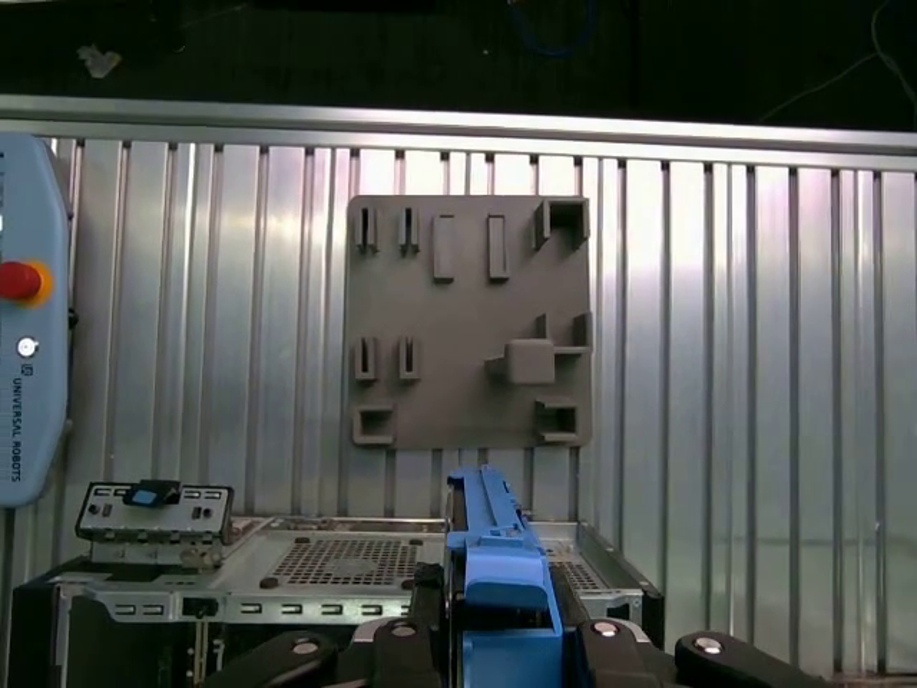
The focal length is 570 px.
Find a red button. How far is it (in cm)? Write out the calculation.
Location: (17, 280)
Edge pixels: (20, 263), (20, 298)
Apparent size = 298 - 263 = 35 px
Physical size ≈ 2.7 cm
Depth = focal length * physical size / apparent size = 570 * 2.7 / 35 = 44.0 cm
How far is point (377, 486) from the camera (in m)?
0.484
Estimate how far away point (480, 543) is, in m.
0.138
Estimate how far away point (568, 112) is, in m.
1.329
